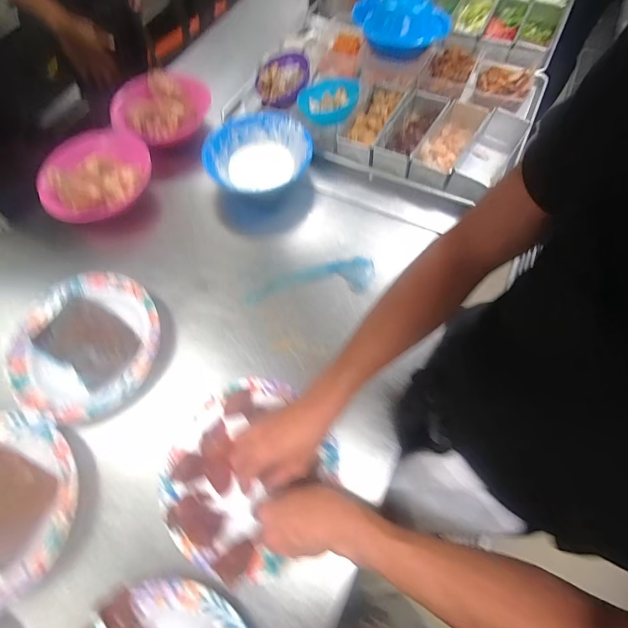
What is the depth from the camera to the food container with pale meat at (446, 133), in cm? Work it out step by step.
Edge pixels: (472, 103), (428, 168)
Actual size across the view: about 16.8 cm
Size in the image = sqrt((472 - 428)^2 + (168 - 103)^2) = 78 px
Focal length: about 350 px
Depth = focal length * actual size / size in the image = 350 * 16.8 / 78 = 75.4 cm
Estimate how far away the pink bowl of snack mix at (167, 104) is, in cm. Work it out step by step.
Edge pixels: (109, 108), (209, 108)
Actual size across the view: about 22.1 cm
Size in the image = 209 - 109 = 100 px
Depth = focal length * actual size / size in the image = 350 * 22.1 / 100 = 77.4 cm
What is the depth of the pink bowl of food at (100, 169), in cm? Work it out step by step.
Edge pixels: (36, 177), (151, 176)
Actual size across the view: about 23.2 cm
Size in the image = sqrt((151 - 36)^2 + (177 - 176)^2) = 115 px
Depth = focal length * actual size / size in the image = 350 * 23.2 / 115 = 70.6 cm
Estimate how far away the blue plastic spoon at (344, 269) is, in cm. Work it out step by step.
Edge pixels: (250, 293), (372, 282)
Actual size across the view: about 22.3 cm
Size in the image = sqrt((372 - 250)^2 + (293 - 282)^2) = 122 px
Depth = focal length * actual size / size in the image = 350 * 22.3 / 122 = 64.0 cm
